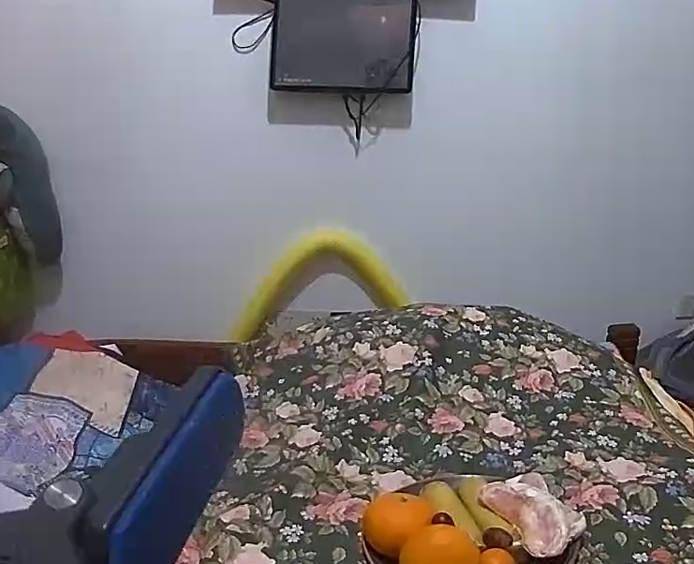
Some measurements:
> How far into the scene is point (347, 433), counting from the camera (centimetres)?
~68cm
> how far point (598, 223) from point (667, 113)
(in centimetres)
~43cm
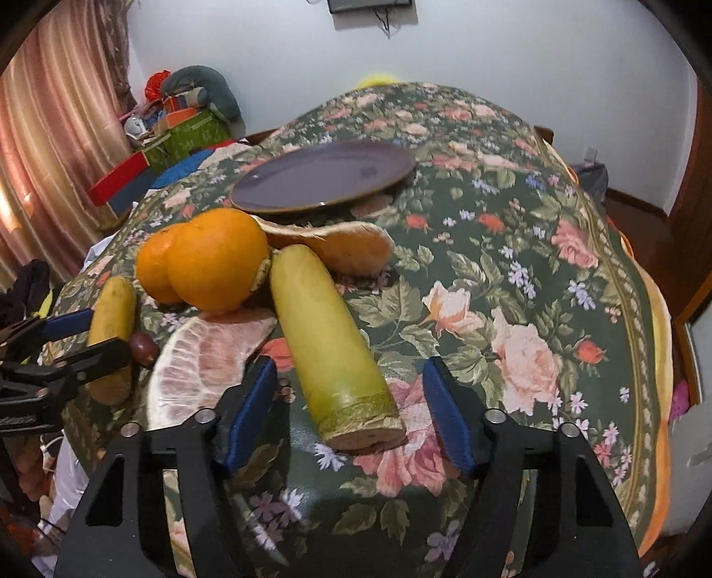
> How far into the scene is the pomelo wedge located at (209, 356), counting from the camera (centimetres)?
~13cm
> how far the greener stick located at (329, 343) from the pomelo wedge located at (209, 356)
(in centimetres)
~7cm
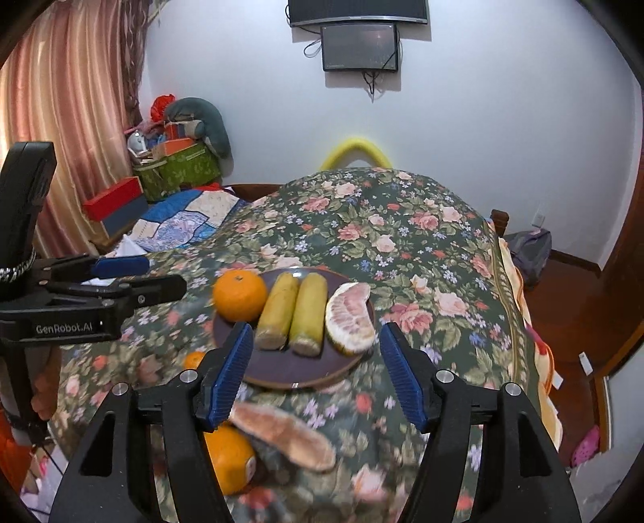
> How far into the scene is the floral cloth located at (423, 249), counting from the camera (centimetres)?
~41cm
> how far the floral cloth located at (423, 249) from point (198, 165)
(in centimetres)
~154cm
